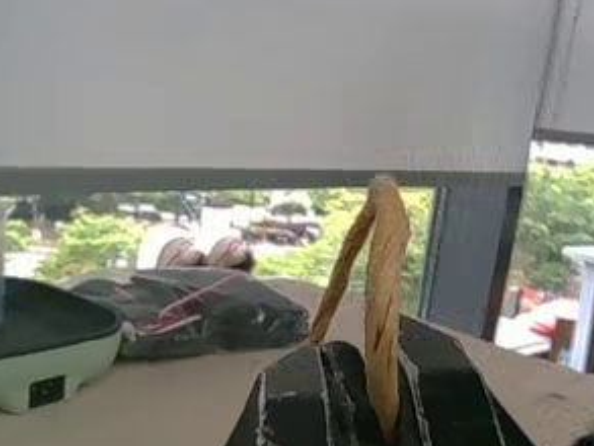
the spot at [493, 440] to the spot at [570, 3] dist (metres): 1.325
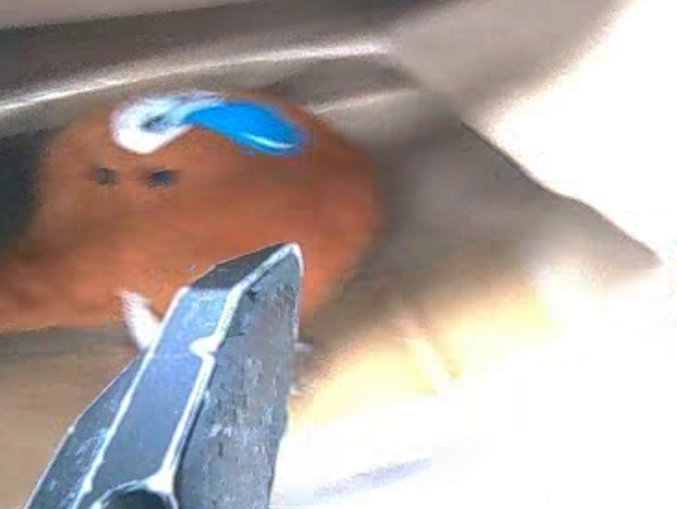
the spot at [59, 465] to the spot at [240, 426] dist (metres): 0.017
